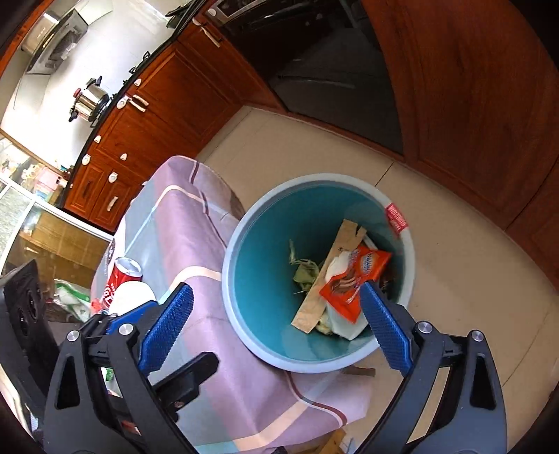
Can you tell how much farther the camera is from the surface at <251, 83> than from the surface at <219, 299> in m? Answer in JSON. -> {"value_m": 0.597}
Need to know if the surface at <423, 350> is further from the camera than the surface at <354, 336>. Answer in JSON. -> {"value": false}
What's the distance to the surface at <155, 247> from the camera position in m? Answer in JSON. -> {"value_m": 0.319}
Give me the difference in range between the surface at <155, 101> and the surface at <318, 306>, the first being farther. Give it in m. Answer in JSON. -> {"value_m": 0.598}
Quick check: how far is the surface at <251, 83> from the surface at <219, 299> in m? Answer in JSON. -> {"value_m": 0.964}
